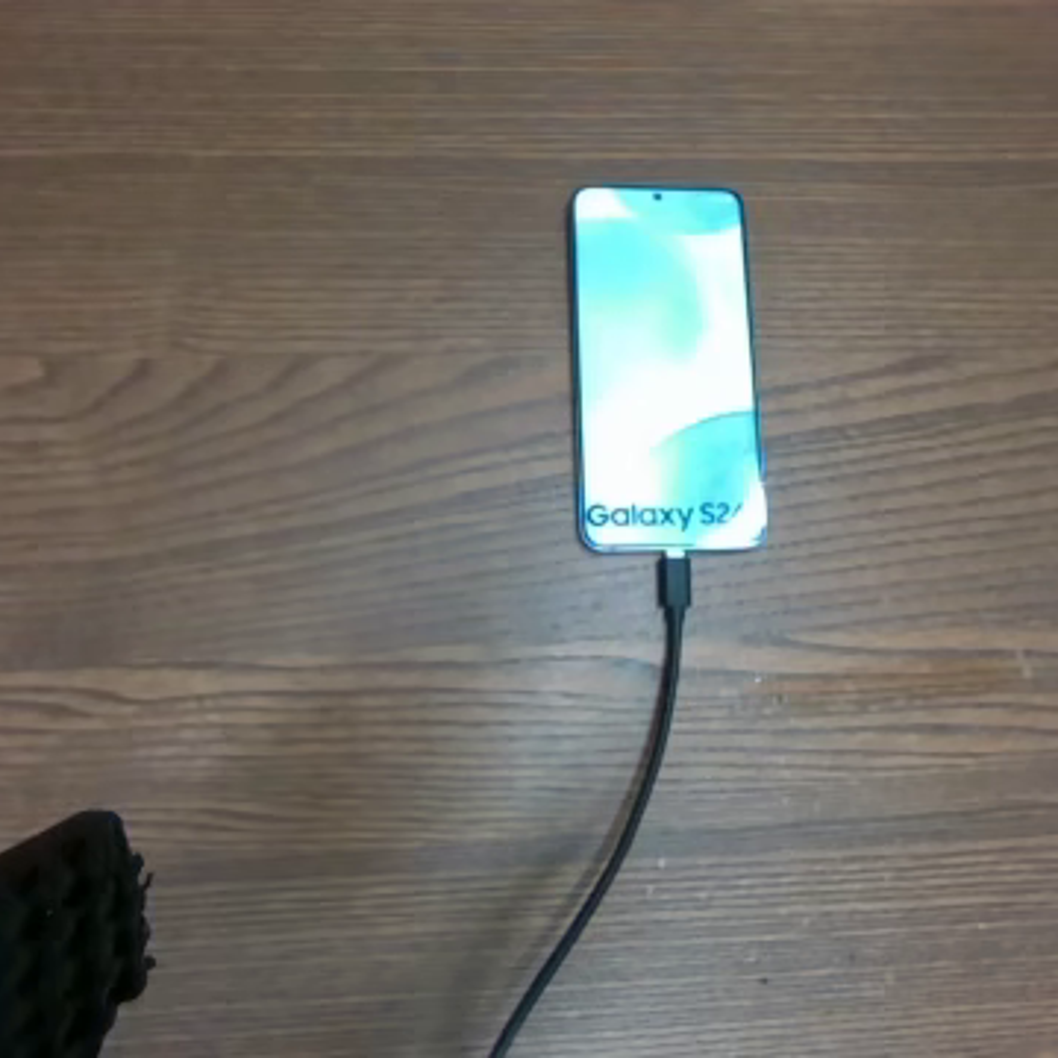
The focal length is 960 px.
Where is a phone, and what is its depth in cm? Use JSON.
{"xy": [671, 459], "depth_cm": 38.7}
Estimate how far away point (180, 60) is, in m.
0.406
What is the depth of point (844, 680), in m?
0.387
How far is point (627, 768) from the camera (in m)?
0.369
